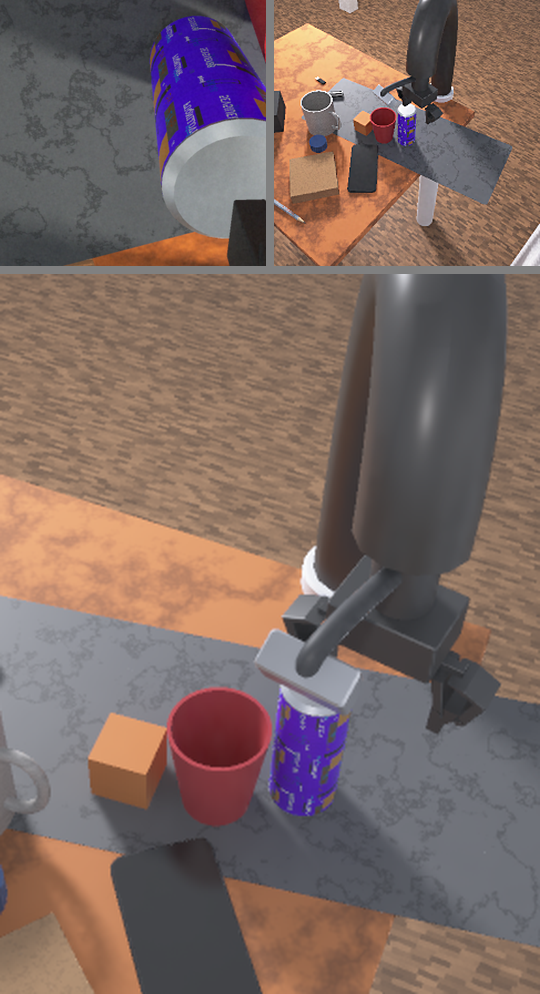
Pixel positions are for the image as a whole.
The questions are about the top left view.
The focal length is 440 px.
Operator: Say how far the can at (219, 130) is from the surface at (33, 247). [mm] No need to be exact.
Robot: roughly 251 mm
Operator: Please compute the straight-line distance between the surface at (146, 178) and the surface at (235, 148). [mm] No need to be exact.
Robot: Just about 175 mm.
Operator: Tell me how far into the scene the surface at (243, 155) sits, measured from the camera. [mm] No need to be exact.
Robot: Roughly 145 mm.
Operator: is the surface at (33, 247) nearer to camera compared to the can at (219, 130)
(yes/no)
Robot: no
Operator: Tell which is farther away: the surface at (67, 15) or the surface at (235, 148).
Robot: The surface at (67, 15).
